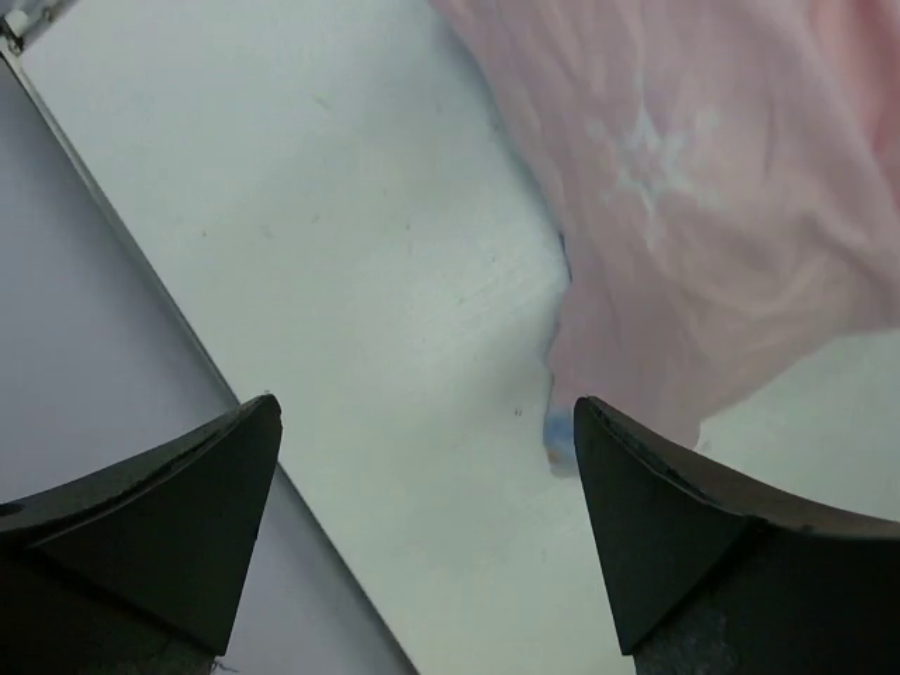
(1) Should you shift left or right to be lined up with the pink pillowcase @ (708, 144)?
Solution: right
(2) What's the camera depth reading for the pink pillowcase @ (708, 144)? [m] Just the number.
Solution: 0.34
